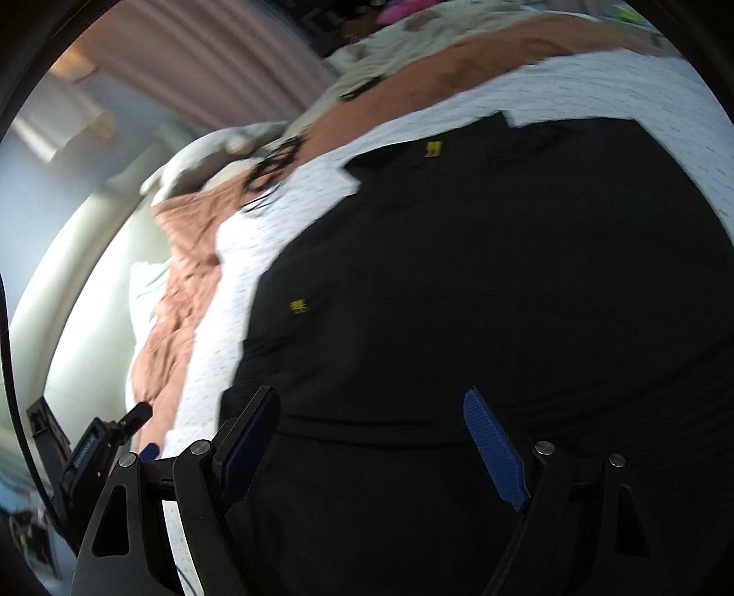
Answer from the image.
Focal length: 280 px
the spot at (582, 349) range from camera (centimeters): 12.3
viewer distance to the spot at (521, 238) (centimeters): 18.1
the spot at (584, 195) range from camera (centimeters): 16.0
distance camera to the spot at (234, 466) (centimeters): 6.1
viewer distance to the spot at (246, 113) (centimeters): 104.6
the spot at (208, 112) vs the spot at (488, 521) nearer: spot at (488, 521)
